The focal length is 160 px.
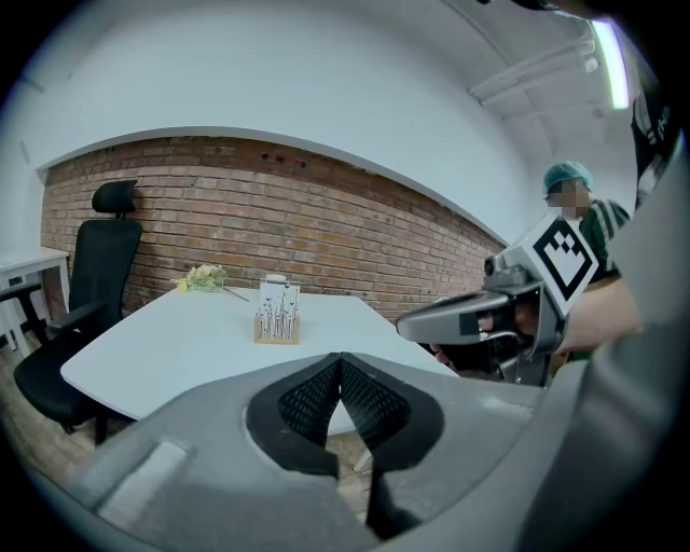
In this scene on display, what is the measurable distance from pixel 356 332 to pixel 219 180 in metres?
0.90

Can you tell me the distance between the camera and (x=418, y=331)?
11.8 cm

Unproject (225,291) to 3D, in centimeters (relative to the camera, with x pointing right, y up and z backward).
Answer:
(-45.7, -6.9, -55.2)

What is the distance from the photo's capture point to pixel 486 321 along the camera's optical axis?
0.10 metres

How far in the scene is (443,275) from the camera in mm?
1187

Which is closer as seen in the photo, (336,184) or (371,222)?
(336,184)

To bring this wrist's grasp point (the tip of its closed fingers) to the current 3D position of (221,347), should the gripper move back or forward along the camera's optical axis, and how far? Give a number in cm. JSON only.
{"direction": "forward", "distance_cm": 16.5}

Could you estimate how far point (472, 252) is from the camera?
128.4 cm

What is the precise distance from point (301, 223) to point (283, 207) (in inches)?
4.70

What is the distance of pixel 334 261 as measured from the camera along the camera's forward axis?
0.87 metres

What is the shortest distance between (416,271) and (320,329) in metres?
0.87

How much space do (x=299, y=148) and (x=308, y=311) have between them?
739 millimetres

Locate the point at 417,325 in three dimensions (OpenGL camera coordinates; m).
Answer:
(0.059, -0.041, -0.119)

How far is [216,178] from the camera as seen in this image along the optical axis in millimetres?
594

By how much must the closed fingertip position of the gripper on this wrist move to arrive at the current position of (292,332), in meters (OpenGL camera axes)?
(-0.127, -0.084, -0.250)

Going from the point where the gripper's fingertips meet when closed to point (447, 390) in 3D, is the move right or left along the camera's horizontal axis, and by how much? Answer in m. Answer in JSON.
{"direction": "right", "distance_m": 0.040}

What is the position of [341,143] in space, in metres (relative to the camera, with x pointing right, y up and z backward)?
(-0.010, 0.600, -0.633)

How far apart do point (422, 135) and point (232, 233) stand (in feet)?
3.94

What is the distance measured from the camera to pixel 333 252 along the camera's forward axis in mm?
859

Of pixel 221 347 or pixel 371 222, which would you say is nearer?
pixel 221 347

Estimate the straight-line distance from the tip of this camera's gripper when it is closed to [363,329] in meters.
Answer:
0.41

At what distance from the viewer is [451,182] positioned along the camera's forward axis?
88.7cm

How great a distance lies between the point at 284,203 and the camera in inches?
28.74

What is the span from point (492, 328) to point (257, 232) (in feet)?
2.78

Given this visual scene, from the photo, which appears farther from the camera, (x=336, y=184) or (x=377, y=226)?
(x=377, y=226)
